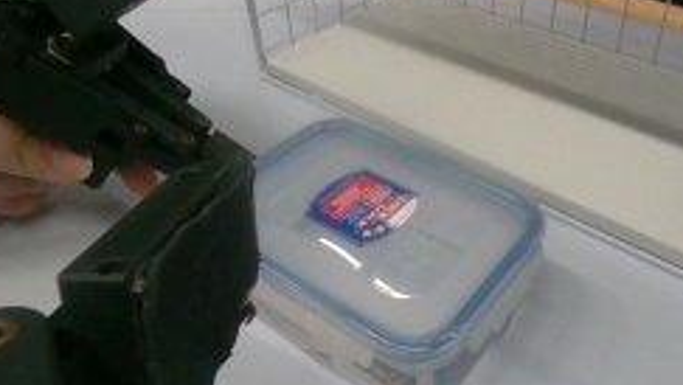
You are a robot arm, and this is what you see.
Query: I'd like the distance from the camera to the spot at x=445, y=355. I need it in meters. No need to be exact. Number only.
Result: 0.19
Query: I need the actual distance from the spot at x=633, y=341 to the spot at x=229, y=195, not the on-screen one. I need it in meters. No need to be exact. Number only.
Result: 0.21
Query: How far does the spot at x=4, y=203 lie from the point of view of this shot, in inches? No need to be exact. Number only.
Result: 12
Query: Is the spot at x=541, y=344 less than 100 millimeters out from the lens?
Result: No.
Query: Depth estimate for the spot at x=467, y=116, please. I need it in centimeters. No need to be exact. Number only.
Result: 35
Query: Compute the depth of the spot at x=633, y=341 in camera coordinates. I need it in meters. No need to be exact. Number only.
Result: 0.24
